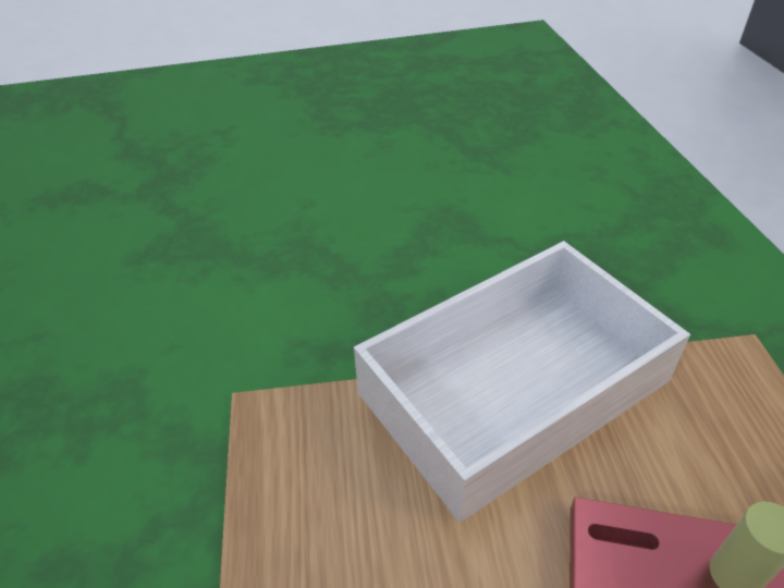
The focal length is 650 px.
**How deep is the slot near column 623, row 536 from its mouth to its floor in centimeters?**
1 centimetre

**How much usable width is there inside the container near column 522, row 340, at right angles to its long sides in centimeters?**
8 centimetres

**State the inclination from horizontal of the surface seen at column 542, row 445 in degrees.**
90°

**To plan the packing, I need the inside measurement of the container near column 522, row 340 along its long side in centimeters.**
13 centimetres

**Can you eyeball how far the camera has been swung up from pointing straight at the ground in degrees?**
46°

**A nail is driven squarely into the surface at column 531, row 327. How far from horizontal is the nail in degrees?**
90°

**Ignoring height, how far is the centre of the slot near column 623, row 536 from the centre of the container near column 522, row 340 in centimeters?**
9 centimetres

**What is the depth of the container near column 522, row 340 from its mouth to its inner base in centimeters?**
3 centimetres

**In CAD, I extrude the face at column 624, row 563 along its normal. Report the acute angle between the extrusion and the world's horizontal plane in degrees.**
90°

